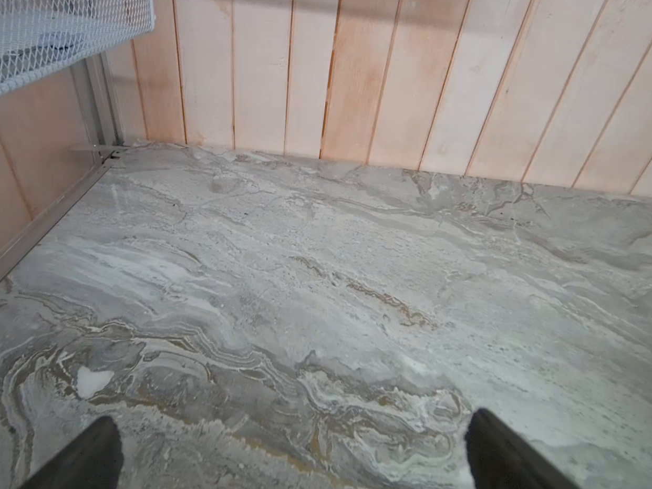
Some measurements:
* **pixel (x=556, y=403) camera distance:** 24.3 cm
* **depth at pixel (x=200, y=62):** 41.9 cm
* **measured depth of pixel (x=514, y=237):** 37.7 cm
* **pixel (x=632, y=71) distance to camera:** 43.7 cm
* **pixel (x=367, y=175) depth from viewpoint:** 43.5 cm
